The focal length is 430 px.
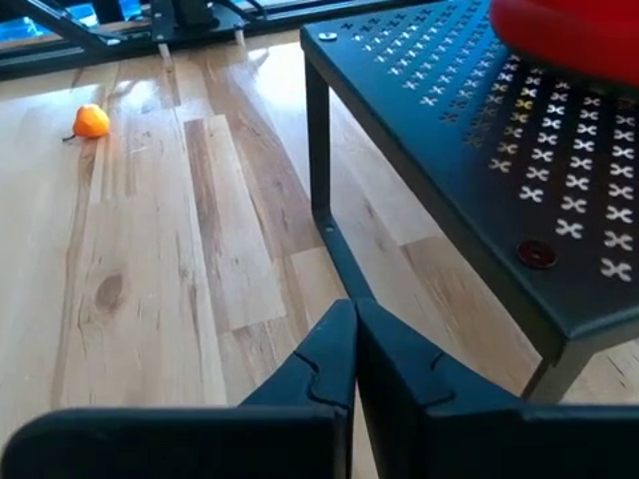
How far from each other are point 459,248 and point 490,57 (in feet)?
0.382

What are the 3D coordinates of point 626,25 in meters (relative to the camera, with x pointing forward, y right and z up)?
(0.139, 0.098, 0.068)

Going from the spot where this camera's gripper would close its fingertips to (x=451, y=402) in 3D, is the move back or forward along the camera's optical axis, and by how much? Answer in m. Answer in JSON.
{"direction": "back", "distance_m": 0.051}

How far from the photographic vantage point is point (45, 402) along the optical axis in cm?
23.1

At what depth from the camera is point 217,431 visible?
35 millimetres

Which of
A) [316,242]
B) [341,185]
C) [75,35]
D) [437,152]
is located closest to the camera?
[437,152]

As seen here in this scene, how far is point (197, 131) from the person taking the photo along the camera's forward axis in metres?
0.438

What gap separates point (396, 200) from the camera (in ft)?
1.108

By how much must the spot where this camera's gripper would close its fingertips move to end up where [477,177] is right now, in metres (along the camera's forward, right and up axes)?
(0.024, 0.039, 0.038)

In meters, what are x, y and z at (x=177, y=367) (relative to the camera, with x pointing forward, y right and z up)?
(0.242, -0.080, -0.072)

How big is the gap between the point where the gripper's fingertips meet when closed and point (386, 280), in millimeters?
174

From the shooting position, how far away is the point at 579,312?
96 mm

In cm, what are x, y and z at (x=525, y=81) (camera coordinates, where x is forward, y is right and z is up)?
(17.8, 8.4, 6.5)

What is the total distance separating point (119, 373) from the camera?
24.2 centimetres

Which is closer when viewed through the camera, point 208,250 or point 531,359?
point 531,359

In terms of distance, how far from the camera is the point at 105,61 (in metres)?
0.593

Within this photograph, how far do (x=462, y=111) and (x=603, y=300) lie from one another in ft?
0.297

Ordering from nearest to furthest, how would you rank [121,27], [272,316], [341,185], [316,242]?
[272,316], [316,242], [341,185], [121,27]

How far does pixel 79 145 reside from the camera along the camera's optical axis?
0.430 meters

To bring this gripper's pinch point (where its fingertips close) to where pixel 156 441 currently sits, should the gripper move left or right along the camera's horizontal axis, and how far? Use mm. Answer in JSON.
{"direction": "left", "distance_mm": 23}

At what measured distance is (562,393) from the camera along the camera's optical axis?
0.111 meters

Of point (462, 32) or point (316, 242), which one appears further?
point (316, 242)

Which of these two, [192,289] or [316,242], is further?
[316,242]

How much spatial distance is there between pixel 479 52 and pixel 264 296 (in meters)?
0.181

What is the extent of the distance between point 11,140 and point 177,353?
35.3 cm

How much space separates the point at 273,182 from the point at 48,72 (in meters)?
0.427

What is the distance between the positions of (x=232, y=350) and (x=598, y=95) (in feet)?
0.701
